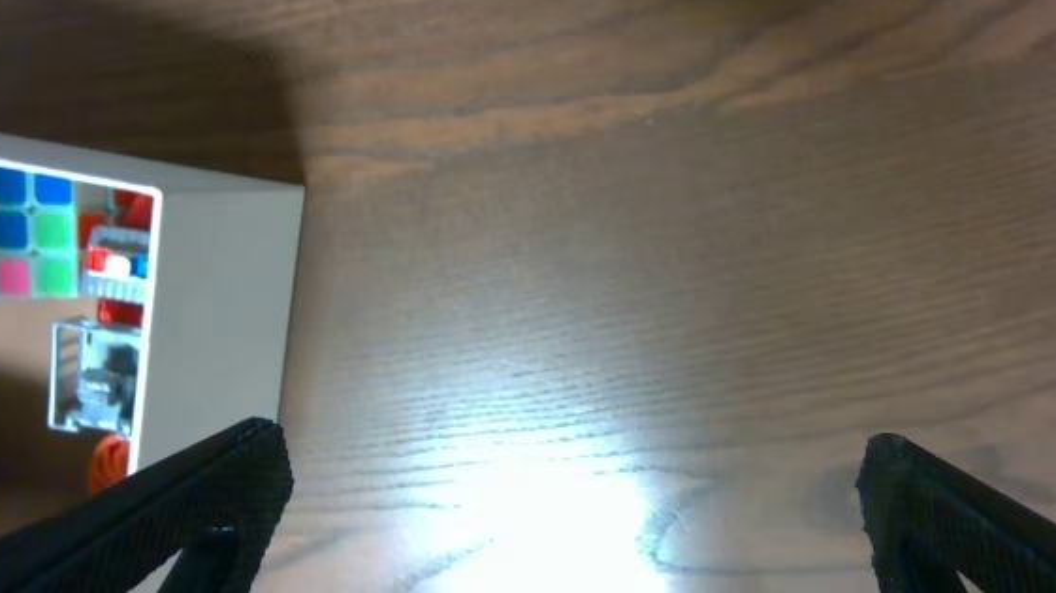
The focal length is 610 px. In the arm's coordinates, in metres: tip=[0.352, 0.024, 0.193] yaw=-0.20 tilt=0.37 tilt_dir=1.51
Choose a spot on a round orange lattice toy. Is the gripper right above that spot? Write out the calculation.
Round orange lattice toy: pixel (108, 460)
Where the gripper would land: (592, 298)
Offset right in the image: about -0.240 m
Offset up in the image: about -0.082 m
Image right, in the arm's axes = (cos(yaw), sin(yaw)) = (cos(-0.20), sin(-0.20)) = (0.980, -0.199)
Image up, in the arm's axes = (-sin(yaw), cos(yaw)) = (0.199, 0.980)
Move = offset right * image right + offset up * image up = -0.240 * (0.980, -0.199) + (-0.082) * (0.199, 0.980) = (-0.252, -0.033) m
Target = tip + move = (0.352, 0.024) + (-0.252, -0.033) = (0.100, -0.009) m
Length of the move = sqrt((-0.252)^2 + (-0.033)^2) = 0.254 m
Lined up (within 0.02 m)? 0.254 >= 0.02, so no
